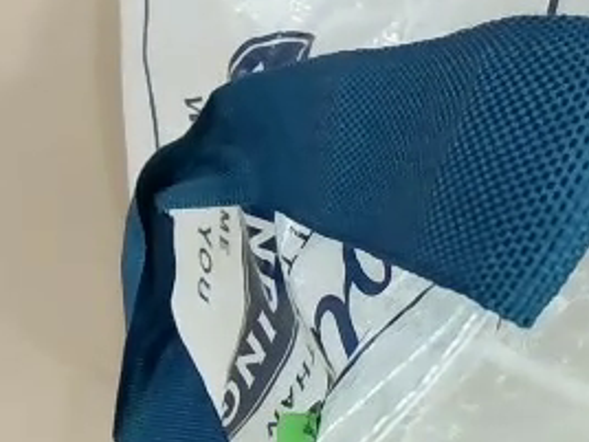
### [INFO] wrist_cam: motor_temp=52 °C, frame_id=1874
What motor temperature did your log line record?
52 °C

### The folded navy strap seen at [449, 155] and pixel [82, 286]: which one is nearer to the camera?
folded navy strap seen at [449, 155]

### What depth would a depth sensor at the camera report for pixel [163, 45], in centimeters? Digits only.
31.9

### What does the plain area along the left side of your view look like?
A smooth beige surface

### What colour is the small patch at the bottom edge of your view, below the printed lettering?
It is bright green.

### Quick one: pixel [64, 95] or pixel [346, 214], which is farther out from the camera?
pixel [64, 95]

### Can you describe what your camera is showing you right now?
A dark blue strip of mesh-textured fabric is folded over shiny, clear and white plastic packaging. The packaging has dark printed lettering, including the word 'YOU', turned on its side. A plain beige surface shows on the left, and there is a small green patch at the bottom.

